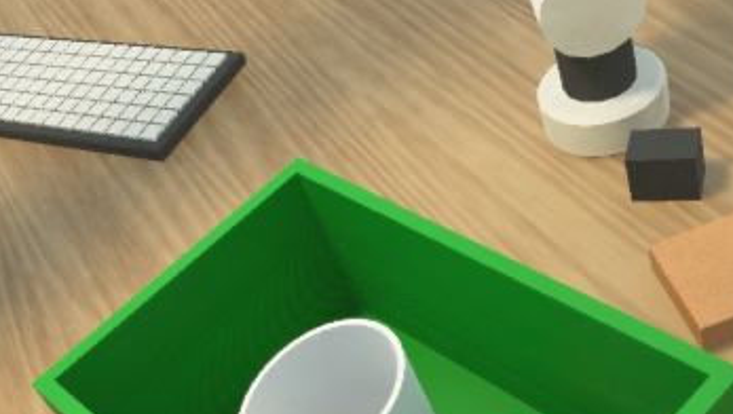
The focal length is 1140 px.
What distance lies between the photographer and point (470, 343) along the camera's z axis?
0.641 meters

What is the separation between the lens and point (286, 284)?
68.8cm

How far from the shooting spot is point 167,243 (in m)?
0.851

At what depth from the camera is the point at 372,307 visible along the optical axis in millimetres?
718

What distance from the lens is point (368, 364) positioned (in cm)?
55.4
